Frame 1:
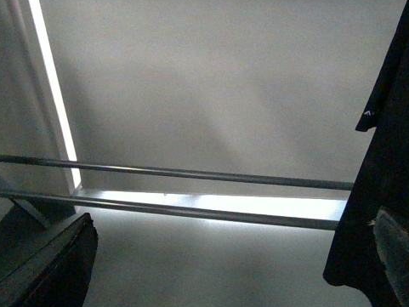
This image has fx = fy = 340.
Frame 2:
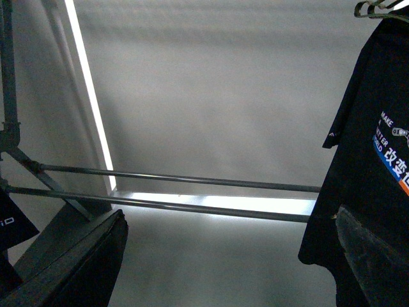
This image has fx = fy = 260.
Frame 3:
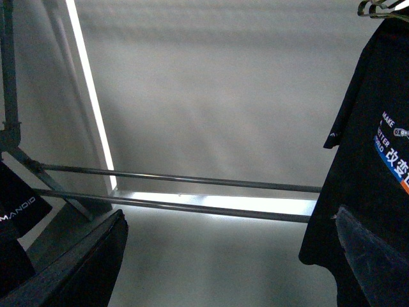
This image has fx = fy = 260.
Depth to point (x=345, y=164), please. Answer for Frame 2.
Approximately 25.2 in.
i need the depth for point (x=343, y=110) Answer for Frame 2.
It's 24.9 in away.
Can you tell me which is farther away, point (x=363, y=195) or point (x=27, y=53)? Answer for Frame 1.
Farther: point (x=27, y=53)
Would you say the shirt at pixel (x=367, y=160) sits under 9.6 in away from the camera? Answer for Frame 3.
no
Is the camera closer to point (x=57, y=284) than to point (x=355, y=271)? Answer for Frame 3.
yes
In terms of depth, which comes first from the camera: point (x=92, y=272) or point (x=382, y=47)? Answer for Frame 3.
Pretty sure it's point (x=92, y=272).
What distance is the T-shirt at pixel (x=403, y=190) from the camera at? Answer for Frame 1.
The T-shirt at pixel (x=403, y=190) sits about 25.2 in away.
